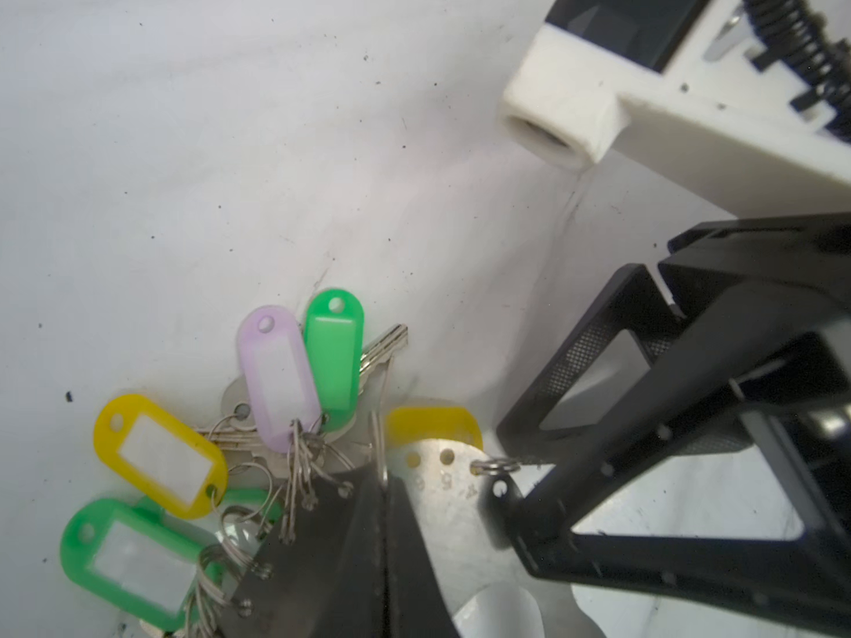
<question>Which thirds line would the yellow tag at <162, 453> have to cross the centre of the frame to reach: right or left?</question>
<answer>Right.</answer>
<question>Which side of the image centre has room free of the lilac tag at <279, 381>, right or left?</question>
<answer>Right.</answer>
